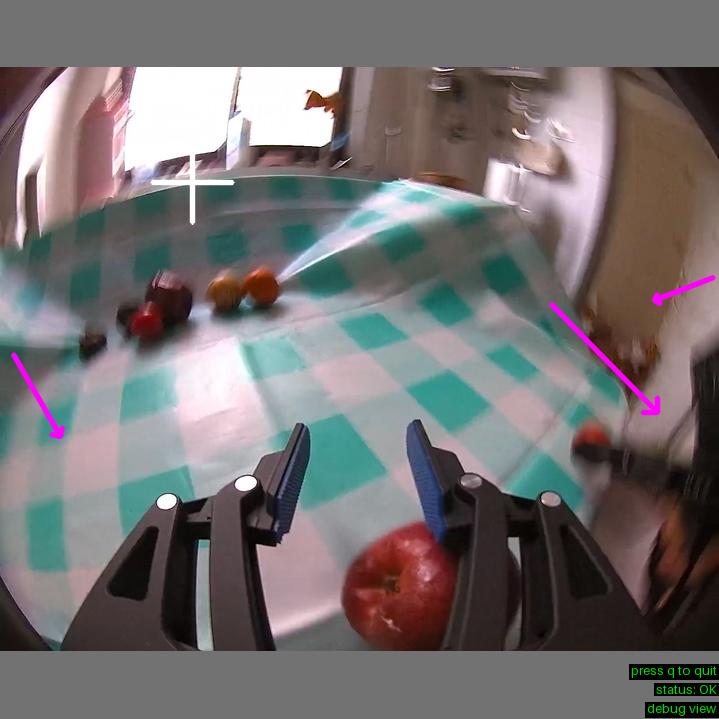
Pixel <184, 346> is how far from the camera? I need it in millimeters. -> Roughly 236 mm from the viewpoint.
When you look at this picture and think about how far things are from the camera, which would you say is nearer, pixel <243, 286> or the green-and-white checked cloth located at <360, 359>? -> It looks like the green-and-white checked cloth located at <360, 359> is nearer.
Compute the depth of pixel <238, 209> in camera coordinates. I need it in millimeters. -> It's 349 mm away.
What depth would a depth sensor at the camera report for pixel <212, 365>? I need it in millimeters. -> Estimated at 219 mm.
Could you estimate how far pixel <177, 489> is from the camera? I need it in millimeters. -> Roughly 125 mm.
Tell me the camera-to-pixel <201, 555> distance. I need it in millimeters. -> It's roughly 95 mm from the lens.
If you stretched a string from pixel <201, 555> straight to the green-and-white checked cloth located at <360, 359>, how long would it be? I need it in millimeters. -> Around 196 mm, point to point.
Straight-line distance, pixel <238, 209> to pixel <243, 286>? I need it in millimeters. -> My estimate is 160 mm.
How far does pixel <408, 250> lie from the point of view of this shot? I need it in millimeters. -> It's roughly 343 mm from the lens.
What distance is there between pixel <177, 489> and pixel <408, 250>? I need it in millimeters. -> roughly 359 mm
